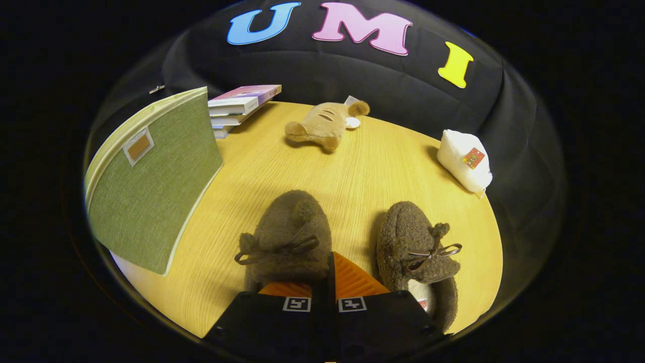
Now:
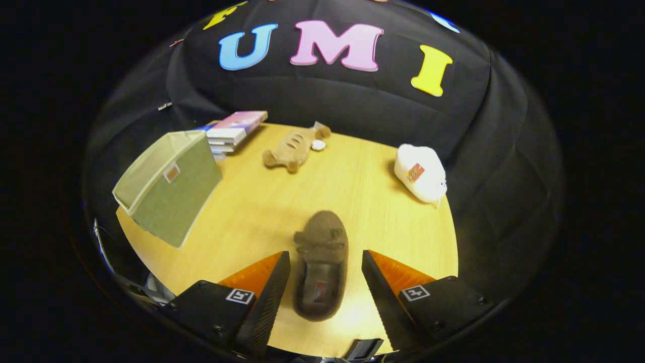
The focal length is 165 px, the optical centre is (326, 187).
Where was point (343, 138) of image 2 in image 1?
[373, 120]
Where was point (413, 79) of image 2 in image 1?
[440, 70]
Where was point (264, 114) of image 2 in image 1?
[279, 87]
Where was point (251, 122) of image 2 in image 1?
[264, 92]
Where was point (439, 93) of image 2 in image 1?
[463, 85]
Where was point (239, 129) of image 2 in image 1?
[250, 98]
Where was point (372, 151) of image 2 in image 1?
[408, 135]
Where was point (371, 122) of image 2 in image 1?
[397, 106]
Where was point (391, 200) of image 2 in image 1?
[445, 189]
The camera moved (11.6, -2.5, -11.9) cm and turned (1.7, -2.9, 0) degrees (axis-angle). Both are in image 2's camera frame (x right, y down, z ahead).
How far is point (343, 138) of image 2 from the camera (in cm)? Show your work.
Same point in image 1: (373, 120)
Lens distortion: too large to triangulate
Estimated depth ~ 62.2 cm
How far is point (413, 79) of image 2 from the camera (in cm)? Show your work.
Same point in image 1: (440, 70)
Lens distortion: too large to triangulate
Estimated depth ~ 46.4 cm
